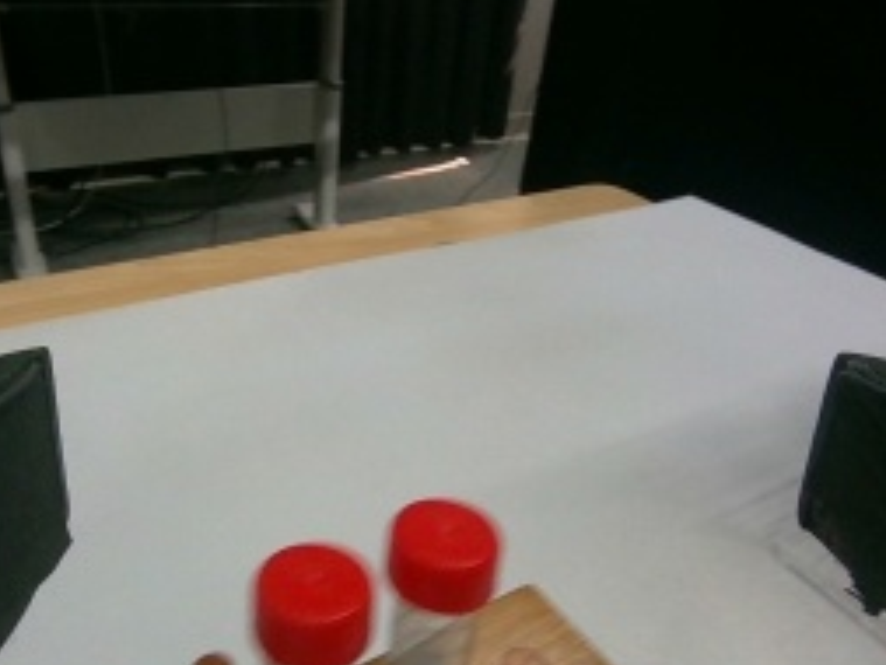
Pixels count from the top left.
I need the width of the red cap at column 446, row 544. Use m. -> About 0.018 m
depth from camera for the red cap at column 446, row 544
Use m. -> About 0.135 m
